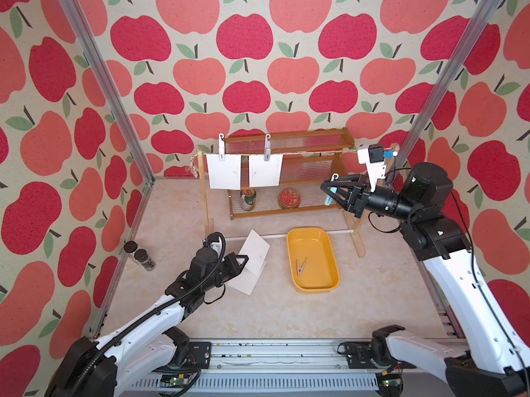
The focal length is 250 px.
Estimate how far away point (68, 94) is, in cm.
73.1
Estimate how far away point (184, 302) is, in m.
0.58
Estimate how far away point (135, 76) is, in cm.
89.9
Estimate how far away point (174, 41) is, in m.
0.82
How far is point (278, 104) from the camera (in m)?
1.00
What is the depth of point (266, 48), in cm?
85.4
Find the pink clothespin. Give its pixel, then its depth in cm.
(299, 269), 91.5 cm
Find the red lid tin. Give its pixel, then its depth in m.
(288, 198), 1.102 m
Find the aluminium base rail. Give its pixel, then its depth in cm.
(237, 364), 74.2 cm
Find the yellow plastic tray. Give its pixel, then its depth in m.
(313, 264), 0.933 m
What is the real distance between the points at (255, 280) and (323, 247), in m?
0.30
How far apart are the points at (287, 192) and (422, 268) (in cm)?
59.7
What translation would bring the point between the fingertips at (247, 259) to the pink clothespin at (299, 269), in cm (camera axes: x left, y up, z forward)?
-18.8, -6.0, 9.1
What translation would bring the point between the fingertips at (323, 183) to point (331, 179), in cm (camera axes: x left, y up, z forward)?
-1.6, 0.9, -0.9
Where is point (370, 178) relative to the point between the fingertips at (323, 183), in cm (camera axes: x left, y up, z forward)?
-7.4, 0.4, -7.6
